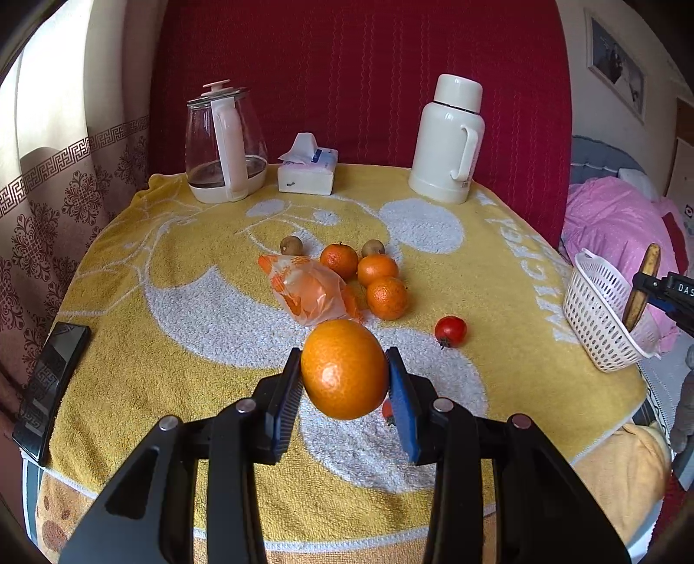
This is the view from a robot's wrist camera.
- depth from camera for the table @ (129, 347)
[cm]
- 18.6 cm
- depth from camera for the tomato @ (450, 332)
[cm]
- 21.2 cm
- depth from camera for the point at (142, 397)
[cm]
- 15.5 cm
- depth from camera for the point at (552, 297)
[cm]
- 28.2 cm
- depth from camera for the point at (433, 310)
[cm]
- 25.5 cm
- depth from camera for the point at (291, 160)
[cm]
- 39.6 cm
